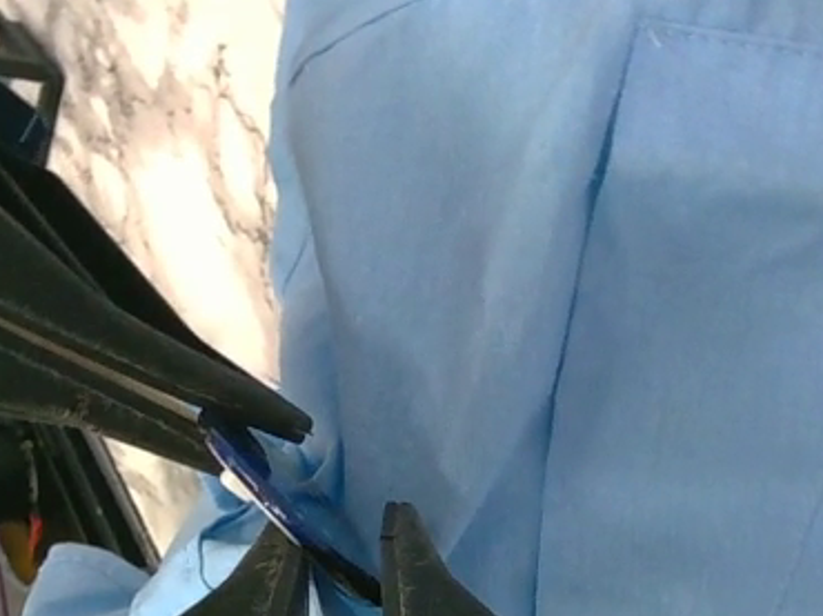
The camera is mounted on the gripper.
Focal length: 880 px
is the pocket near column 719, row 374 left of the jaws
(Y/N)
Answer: N.
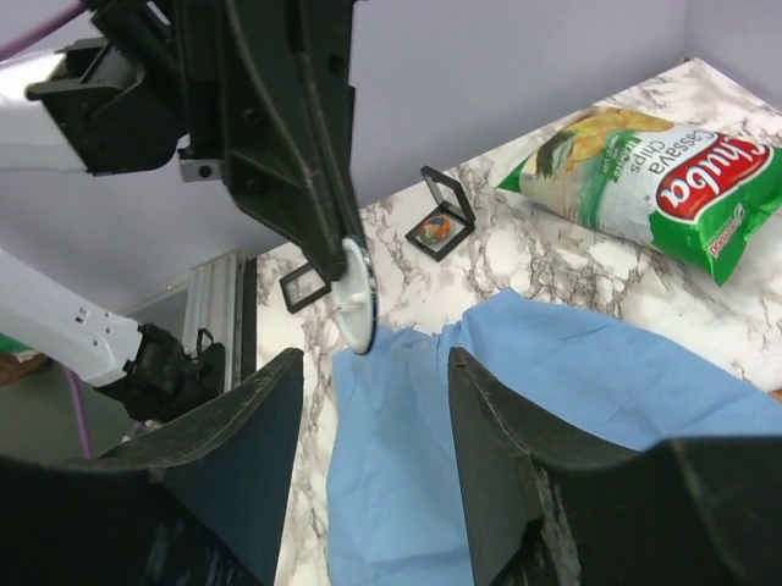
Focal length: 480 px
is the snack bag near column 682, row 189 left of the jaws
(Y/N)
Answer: N.
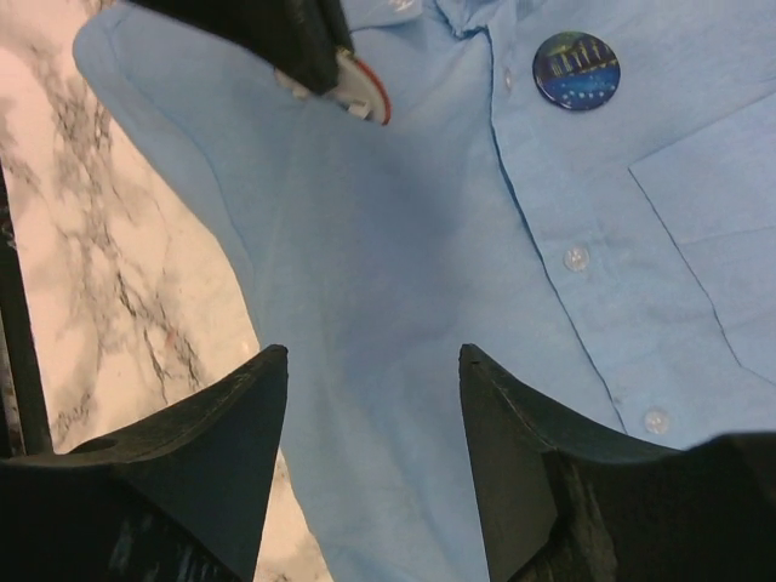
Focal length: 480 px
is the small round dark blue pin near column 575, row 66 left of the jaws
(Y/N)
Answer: N.
